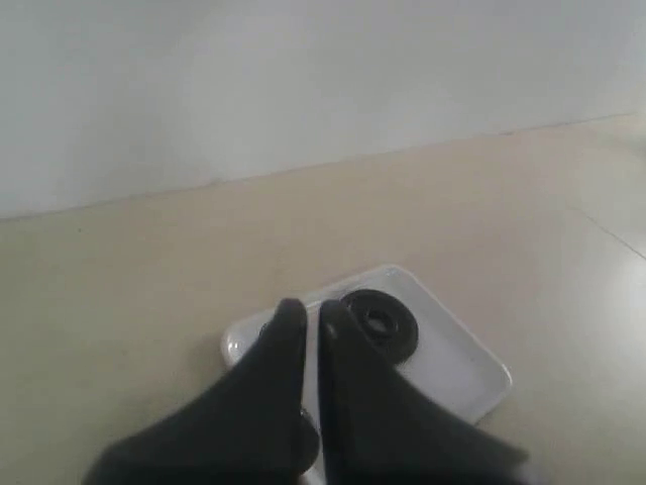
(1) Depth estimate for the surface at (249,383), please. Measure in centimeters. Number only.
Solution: 8.2
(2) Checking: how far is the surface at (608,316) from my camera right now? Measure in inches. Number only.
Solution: 25.4
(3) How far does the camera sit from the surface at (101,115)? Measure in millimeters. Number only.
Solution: 509
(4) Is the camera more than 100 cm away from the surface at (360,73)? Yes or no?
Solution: no
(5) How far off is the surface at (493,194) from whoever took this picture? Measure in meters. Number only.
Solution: 0.826
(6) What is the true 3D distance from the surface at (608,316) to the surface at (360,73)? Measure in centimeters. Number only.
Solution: 44.8
